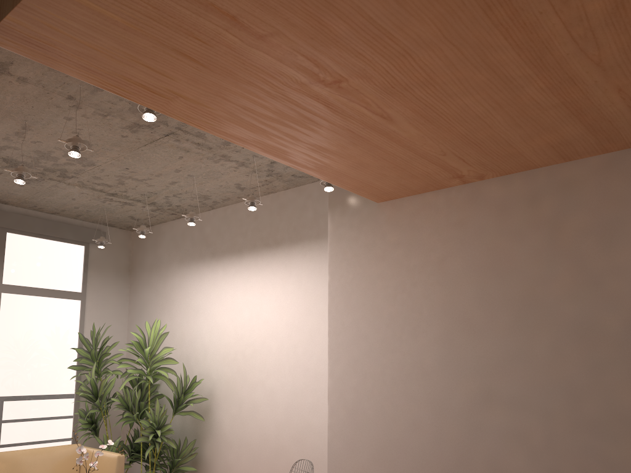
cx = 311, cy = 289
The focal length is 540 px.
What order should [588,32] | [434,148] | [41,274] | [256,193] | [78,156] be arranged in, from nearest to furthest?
[588,32] < [434,148] < [78,156] < [256,193] < [41,274]

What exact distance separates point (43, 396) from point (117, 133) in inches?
141

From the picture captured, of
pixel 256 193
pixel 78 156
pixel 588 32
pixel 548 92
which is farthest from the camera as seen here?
pixel 256 193

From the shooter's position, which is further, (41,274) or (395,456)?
(41,274)

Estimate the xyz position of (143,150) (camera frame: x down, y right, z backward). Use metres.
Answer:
(-1.16, -1.40, -4.56)

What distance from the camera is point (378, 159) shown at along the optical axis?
122 inches

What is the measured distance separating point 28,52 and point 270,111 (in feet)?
3.25

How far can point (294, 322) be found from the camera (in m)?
5.28

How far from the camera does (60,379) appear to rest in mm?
6468

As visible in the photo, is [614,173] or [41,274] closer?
[614,173]

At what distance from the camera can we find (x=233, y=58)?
2.08 metres

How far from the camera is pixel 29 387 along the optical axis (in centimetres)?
619

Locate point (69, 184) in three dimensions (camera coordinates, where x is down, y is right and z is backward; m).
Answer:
(-1.05, -2.42, -5.44)

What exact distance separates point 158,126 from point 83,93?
0.61 meters

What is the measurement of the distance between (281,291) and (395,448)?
227 cm

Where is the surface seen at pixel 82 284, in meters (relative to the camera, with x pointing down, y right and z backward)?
(-0.06, -2.85, -6.77)

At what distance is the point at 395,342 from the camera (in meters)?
3.70

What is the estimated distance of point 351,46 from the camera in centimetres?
199

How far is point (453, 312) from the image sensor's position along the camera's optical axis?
11.3 ft

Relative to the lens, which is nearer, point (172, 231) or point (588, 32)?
point (588, 32)

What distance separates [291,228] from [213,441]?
243 cm

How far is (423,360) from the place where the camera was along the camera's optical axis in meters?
3.55

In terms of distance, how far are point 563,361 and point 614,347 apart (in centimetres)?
26
